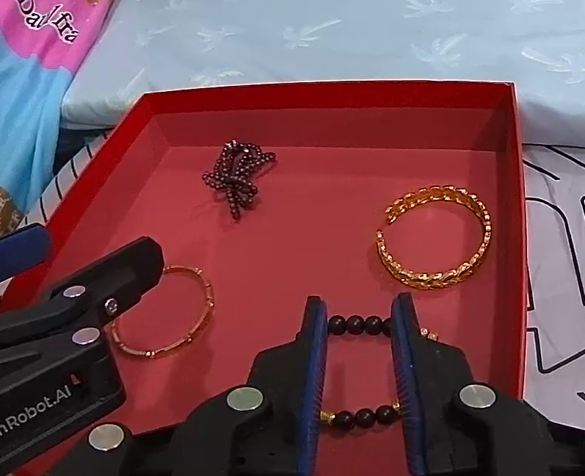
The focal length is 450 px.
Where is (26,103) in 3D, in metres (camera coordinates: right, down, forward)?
(-0.263, -0.122, 0.375)

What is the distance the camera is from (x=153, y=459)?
7.4 centimetres

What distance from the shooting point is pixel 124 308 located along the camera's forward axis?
140mm

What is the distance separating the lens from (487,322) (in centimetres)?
18.1

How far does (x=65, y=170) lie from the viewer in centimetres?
35.3

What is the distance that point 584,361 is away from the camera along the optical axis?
0.157 metres

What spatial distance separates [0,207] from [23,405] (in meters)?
0.318

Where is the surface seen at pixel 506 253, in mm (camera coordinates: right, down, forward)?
(95, 8, 187)

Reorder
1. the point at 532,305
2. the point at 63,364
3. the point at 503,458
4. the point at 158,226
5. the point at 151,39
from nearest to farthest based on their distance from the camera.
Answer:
1. the point at 503,458
2. the point at 63,364
3. the point at 532,305
4. the point at 158,226
5. the point at 151,39

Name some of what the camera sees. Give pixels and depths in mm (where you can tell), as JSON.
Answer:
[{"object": "bunched dark bead string", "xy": [241, 176]}, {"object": "shallow red tray", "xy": [520, 257], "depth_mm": 148}, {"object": "dark beaded bracelet", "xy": [359, 325]}, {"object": "wide gold cuff", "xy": [484, 231], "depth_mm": 206}, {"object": "thin gold bangle", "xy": [208, 301]}]

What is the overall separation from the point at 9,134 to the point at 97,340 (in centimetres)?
36.1

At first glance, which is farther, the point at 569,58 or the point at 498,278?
the point at 569,58

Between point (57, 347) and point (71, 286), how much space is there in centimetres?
3.1

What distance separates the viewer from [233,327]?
21.9 cm

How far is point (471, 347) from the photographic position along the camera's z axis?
0.177 m

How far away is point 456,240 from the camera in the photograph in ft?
0.694

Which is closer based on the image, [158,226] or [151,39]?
[158,226]

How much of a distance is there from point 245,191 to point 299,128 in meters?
0.051
